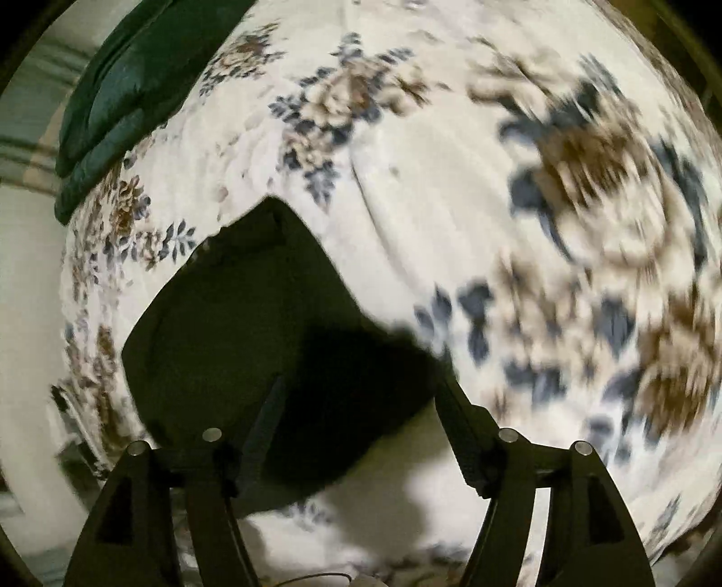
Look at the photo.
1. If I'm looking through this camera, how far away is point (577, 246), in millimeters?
176
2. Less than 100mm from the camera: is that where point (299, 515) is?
No.
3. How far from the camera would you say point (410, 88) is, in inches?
9.0
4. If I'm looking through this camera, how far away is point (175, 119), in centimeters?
37.6
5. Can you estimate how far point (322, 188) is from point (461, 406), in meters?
0.243
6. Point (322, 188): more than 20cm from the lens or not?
Yes.
